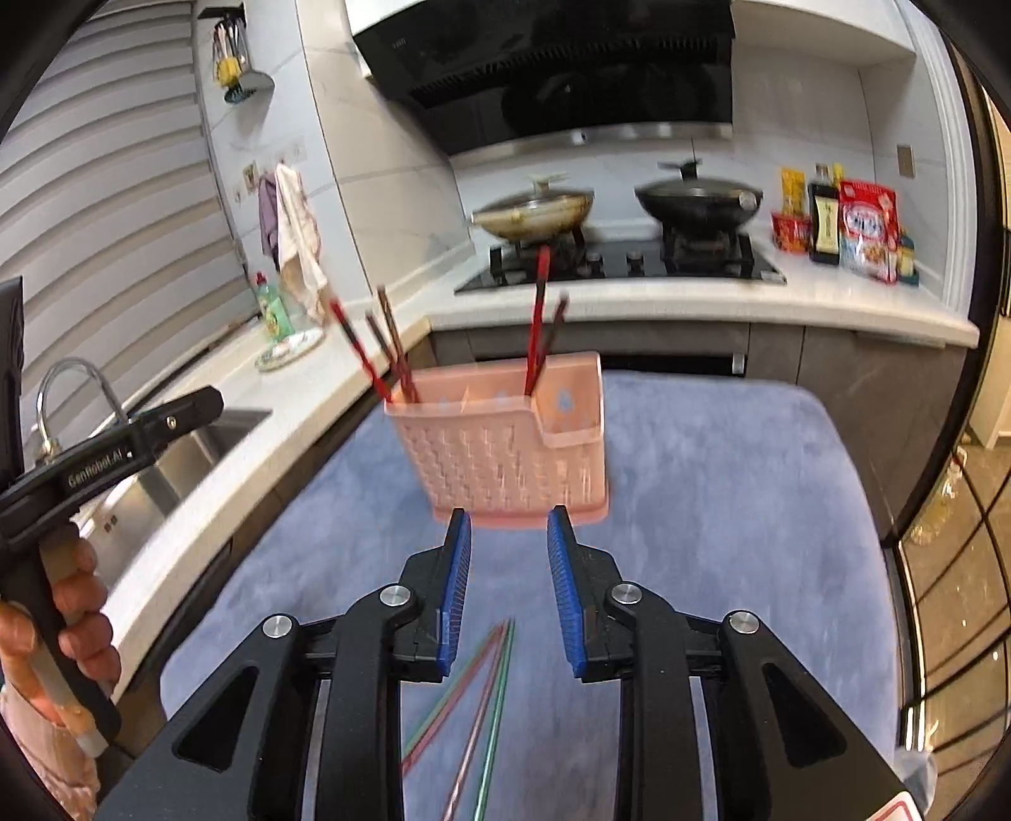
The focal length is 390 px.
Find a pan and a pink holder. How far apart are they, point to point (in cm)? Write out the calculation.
Pan: at (696, 206), depth ≈ 66.0 cm
Pink holder: at (493, 451), depth ≈ 33.1 cm
Gap across the image ≈ 63.0 cm
Depth gap = 66.0 − 33.1 = 32.9 cm
Straight-line distance = √(gap across the image² + depth gap²) = √(63.0² + 32.9²) = 71.1 cm
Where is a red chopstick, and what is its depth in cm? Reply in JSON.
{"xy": [335, 303], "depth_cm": 28.6}
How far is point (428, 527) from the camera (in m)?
0.406
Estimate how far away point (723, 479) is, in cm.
37.0
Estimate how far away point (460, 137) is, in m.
0.966
